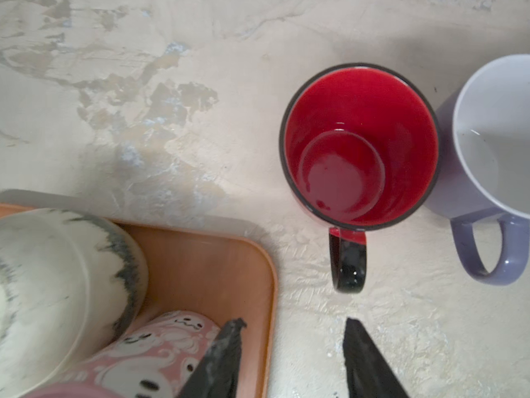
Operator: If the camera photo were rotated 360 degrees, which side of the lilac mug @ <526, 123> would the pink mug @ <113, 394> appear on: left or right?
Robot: Left
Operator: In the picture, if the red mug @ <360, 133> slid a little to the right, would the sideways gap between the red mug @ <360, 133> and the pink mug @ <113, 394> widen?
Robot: Yes
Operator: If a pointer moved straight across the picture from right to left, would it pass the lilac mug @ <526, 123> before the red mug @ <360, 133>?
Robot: Yes
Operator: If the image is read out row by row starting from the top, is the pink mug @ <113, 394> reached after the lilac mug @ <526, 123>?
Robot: Yes
